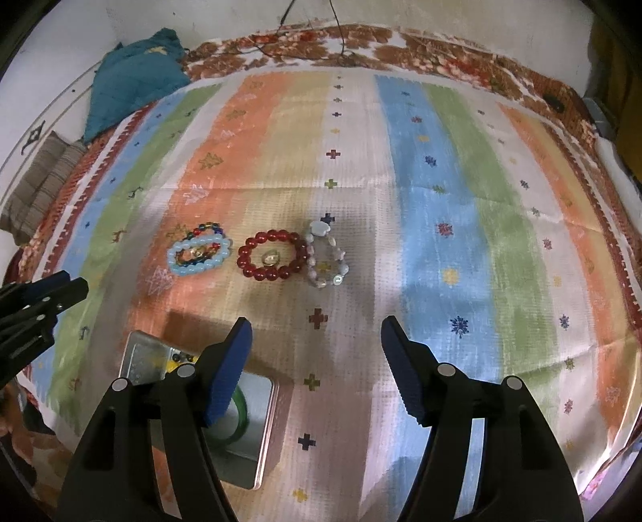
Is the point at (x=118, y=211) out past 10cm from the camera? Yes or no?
yes
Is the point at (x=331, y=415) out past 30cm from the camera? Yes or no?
no
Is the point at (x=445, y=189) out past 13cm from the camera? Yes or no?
yes
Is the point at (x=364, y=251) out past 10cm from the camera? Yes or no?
yes
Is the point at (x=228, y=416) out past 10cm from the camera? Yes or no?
yes
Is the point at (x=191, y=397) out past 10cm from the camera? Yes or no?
no
